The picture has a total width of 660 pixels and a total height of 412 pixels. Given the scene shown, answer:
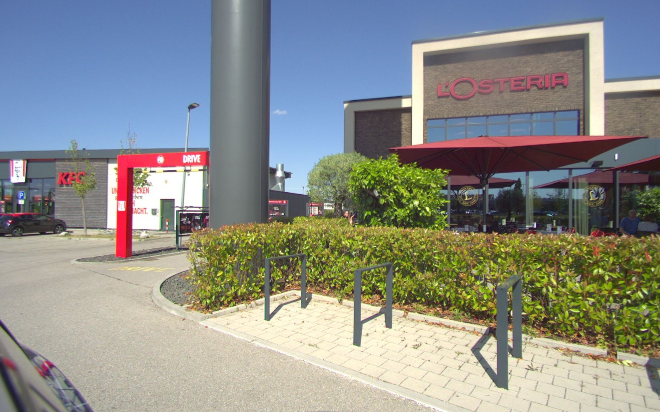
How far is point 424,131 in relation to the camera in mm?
17038

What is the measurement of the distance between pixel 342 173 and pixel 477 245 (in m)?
5.87

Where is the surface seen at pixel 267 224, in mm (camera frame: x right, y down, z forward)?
(-983, 315, 5835)

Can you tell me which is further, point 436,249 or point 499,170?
point 499,170

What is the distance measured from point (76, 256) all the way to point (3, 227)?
14.2m

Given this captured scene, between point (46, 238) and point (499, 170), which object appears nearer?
point (499, 170)

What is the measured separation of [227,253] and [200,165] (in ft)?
12.3

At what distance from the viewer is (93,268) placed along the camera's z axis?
9.46 meters

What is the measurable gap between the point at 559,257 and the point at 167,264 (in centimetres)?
945

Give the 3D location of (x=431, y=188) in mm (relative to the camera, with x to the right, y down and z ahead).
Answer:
(1991, -294, 6411)

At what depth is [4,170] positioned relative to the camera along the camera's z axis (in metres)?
30.0

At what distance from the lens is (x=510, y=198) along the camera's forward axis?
2018 centimetres

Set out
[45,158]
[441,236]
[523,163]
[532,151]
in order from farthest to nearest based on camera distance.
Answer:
[45,158]
[523,163]
[532,151]
[441,236]

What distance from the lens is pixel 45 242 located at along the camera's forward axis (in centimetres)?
1857

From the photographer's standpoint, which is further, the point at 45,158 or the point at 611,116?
the point at 45,158

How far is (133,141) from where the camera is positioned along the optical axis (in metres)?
19.9

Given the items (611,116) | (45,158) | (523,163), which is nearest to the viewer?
(523,163)

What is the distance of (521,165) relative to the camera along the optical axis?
10.1 m

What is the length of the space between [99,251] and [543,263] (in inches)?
621

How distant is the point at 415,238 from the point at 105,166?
28698 millimetres

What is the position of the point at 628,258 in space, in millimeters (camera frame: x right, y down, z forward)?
(3005, 516, 3399)

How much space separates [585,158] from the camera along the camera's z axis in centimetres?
814

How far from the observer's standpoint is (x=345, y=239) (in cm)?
541
